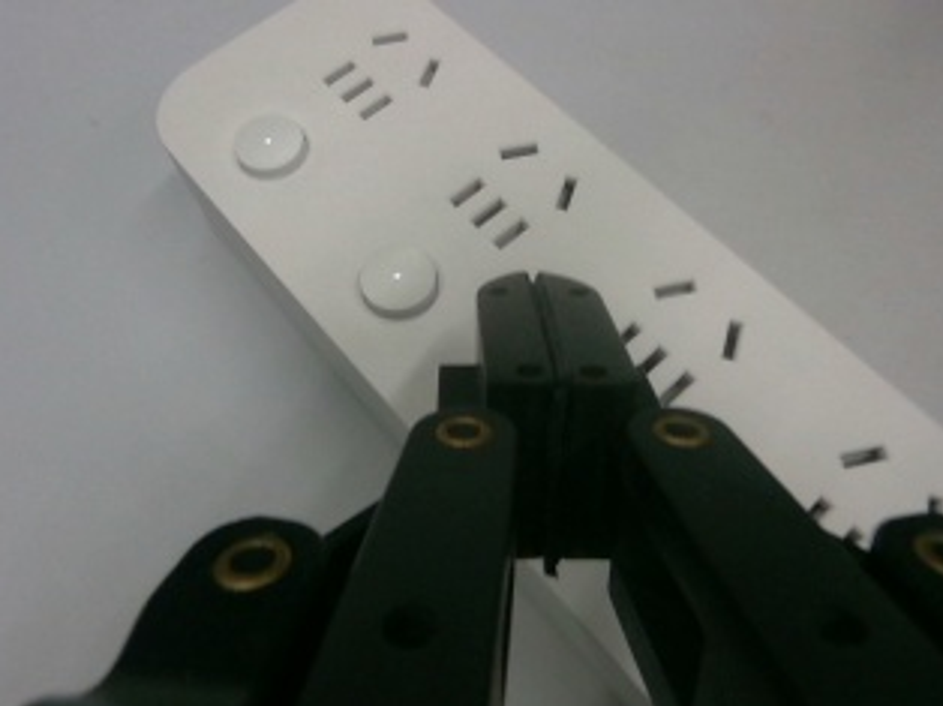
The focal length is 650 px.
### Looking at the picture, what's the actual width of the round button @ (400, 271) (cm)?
around 1.5 centimeters

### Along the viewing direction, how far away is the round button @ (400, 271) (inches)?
around 4.8 inches

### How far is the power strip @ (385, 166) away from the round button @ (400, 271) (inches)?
around 1.0 inches

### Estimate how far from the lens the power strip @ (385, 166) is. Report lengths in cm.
around 13.4 centimeters

